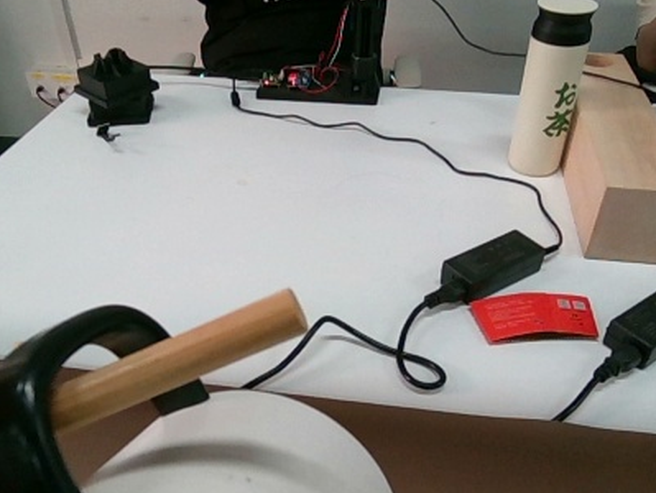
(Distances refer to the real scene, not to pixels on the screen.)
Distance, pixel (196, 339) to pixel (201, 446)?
32 mm

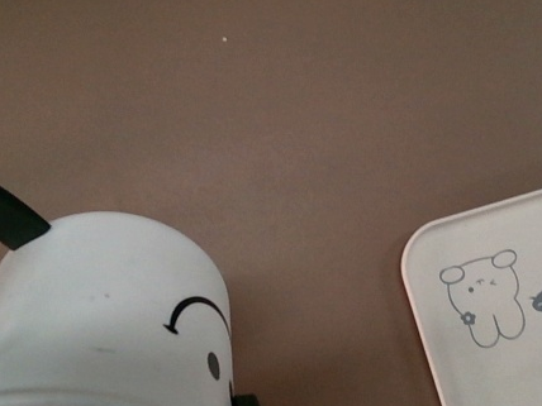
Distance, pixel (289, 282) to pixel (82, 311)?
234 mm

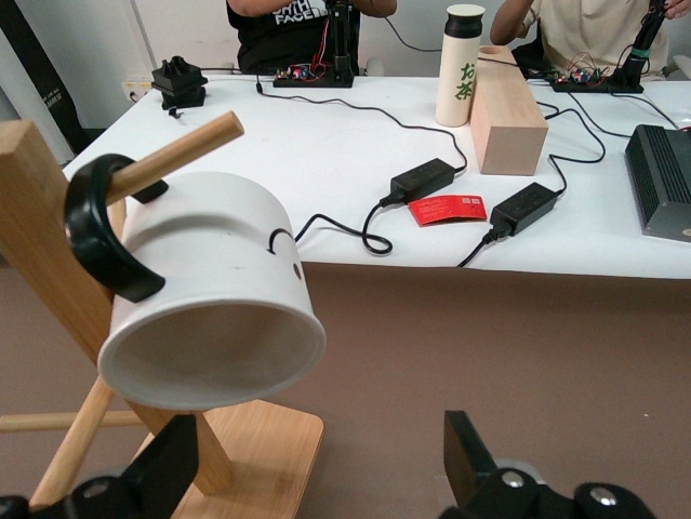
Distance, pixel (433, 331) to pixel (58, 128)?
2240 mm

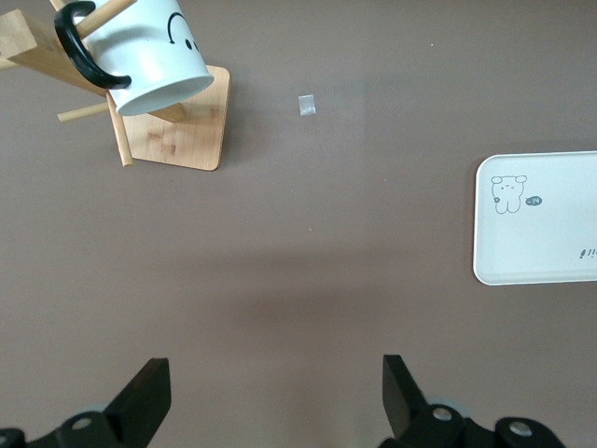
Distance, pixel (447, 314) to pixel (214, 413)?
456 mm

